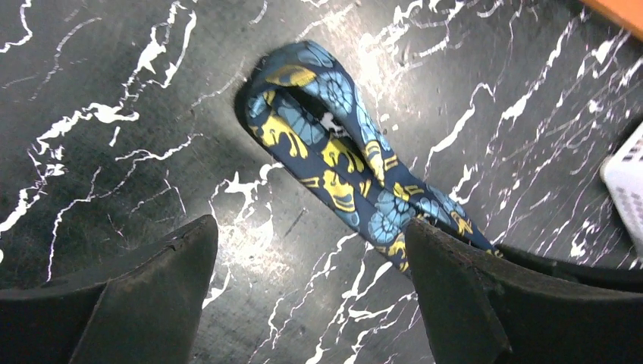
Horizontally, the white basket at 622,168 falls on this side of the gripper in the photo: right
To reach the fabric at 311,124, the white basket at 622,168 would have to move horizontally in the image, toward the left.
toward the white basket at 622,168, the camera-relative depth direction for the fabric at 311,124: farther
